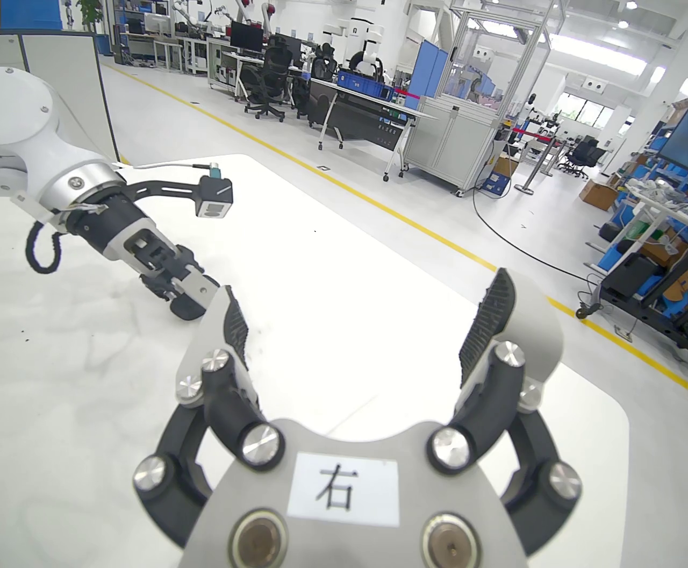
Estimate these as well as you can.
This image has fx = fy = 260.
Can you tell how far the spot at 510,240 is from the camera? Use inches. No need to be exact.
92in
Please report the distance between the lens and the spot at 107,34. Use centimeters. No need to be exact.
406cm
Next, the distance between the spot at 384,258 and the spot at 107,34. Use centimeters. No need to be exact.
725cm
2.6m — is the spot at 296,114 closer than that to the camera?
no
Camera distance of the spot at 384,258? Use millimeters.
495mm
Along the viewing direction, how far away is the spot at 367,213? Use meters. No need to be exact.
2.20m
